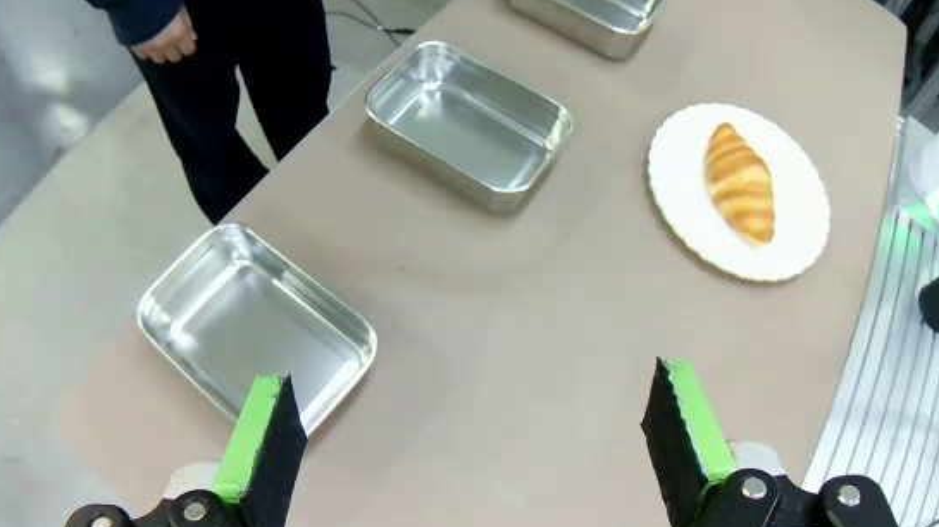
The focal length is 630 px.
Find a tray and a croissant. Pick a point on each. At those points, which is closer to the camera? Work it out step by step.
Tray: at (257, 328), depth ≈ 52.4 cm
Croissant: at (740, 179), depth ≈ 58.7 cm
Depths: 52.4 < 58.7
Closer to the camera: tray
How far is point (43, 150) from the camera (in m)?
1.748
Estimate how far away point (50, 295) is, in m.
1.515
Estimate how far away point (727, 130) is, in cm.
62.7
